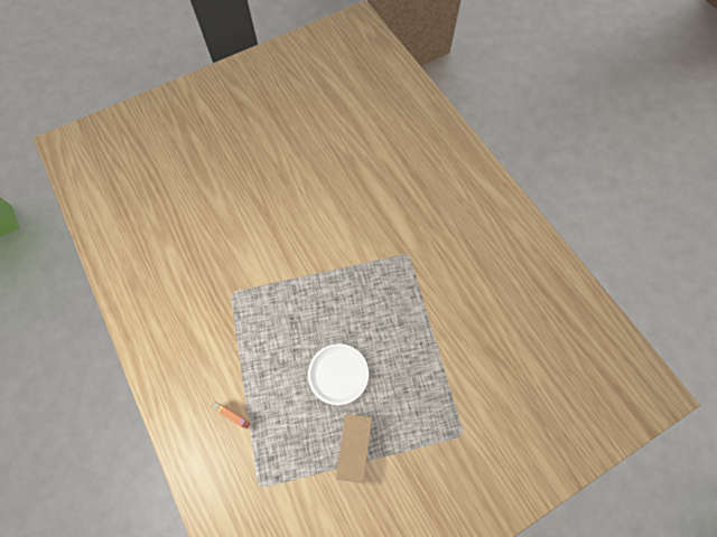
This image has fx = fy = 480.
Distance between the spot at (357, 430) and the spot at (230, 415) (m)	0.257m
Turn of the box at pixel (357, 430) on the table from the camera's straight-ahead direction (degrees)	9 degrees
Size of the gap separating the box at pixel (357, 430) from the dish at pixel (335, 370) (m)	0.022m
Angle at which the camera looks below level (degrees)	67 degrees
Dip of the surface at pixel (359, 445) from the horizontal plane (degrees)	0 degrees
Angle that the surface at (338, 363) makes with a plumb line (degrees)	90 degrees
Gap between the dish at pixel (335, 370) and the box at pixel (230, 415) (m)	0.143m
